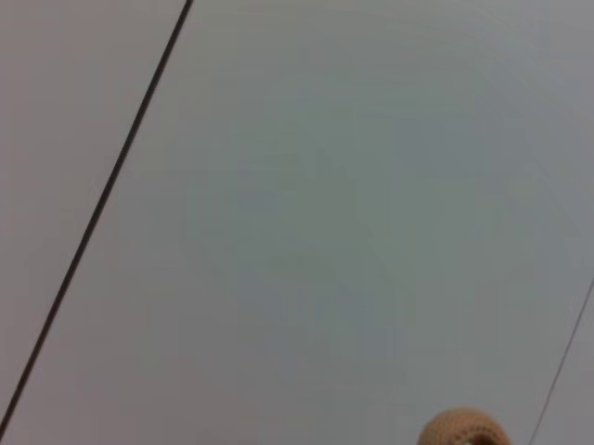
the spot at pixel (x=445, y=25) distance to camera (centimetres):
35
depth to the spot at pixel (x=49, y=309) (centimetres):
30
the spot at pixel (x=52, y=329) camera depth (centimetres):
30
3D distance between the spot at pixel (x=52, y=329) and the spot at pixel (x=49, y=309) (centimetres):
1
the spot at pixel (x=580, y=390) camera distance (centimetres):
43
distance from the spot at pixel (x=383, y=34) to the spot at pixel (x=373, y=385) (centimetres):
22
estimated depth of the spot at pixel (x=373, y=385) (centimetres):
37
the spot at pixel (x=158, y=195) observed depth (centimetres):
31
